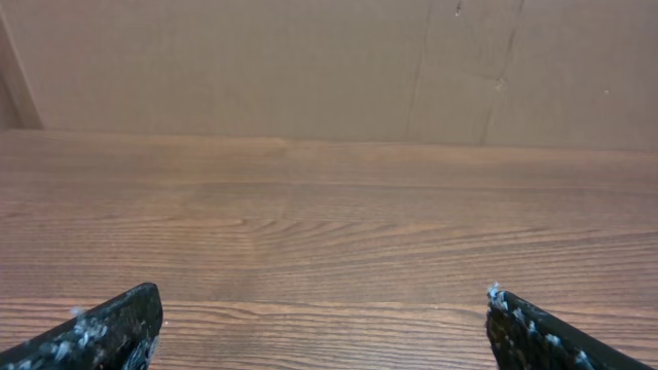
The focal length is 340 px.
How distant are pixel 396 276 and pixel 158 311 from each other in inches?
10.69

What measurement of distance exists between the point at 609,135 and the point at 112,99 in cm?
92.1

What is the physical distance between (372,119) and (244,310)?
42.2 cm

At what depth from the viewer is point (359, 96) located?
1.931ft

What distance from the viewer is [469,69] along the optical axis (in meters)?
0.568

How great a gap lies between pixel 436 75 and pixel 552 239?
32.2 centimetres

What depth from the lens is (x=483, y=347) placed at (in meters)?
0.270

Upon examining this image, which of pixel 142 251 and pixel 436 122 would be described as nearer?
pixel 142 251

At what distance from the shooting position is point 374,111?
23.74 inches

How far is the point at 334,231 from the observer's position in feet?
1.284

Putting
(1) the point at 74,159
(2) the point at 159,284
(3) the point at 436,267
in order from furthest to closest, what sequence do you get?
(1) the point at 74,159
(3) the point at 436,267
(2) the point at 159,284

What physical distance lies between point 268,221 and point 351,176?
0.157 meters

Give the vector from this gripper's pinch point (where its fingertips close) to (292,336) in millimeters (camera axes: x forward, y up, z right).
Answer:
(177, -90, -30)

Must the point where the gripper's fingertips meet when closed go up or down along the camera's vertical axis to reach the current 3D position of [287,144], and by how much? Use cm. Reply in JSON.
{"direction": "up", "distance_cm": 10.7}

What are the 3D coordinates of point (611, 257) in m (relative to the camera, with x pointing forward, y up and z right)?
(0.371, -0.081, 0.316)

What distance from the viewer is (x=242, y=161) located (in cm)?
53.4

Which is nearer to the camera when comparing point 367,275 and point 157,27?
point 367,275

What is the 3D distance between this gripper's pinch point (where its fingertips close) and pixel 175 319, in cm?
24.1

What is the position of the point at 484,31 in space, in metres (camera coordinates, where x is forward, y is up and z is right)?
(0.539, 0.252, 0.251)

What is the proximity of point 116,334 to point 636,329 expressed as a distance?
1.298ft

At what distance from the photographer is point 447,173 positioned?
527 mm

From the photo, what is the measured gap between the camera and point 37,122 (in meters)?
0.606

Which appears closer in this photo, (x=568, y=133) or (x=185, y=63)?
(x=185, y=63)

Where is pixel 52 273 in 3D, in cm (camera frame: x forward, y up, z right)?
(31.9, -8.5, -26.8)

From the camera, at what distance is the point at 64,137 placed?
1.929 ft

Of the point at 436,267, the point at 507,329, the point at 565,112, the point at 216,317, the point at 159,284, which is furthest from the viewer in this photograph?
the point at 565,112

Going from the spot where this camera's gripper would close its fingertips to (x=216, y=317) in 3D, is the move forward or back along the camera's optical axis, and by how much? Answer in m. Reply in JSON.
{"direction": "forward", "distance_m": 0.190}
